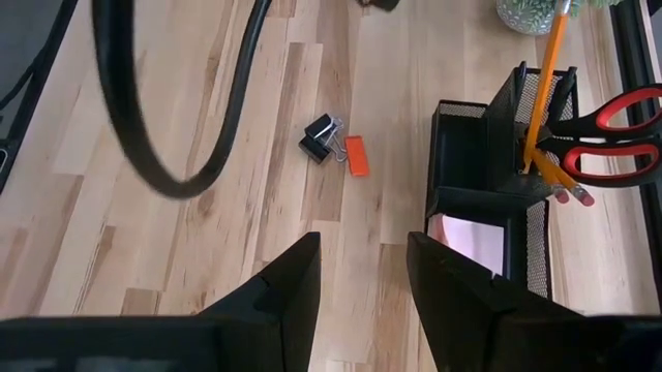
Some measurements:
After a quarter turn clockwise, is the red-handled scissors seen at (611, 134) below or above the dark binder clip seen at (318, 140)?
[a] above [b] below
b
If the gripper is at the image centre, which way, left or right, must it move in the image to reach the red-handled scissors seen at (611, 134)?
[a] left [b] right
b
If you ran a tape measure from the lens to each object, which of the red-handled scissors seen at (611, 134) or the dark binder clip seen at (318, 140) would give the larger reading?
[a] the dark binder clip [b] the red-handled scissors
a
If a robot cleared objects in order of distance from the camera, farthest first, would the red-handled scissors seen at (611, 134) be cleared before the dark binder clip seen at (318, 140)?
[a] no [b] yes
a
